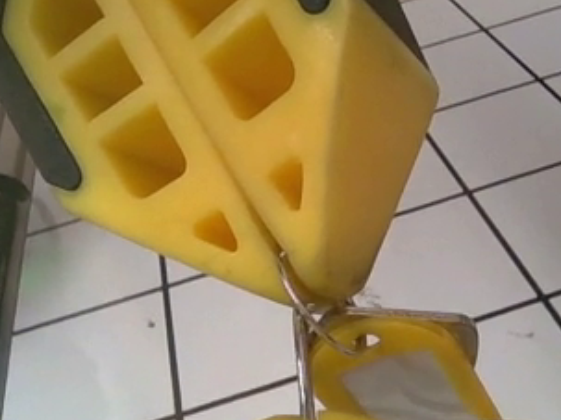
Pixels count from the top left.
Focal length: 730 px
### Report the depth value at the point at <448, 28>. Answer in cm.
Somewhere near 64.0 cm.

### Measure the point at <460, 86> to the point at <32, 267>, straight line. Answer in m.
That's roughly 0.342 m.

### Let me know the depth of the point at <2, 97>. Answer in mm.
Maybe 107 mm.

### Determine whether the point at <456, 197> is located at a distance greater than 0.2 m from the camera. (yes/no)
Yes.

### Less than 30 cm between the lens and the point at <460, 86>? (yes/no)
No.

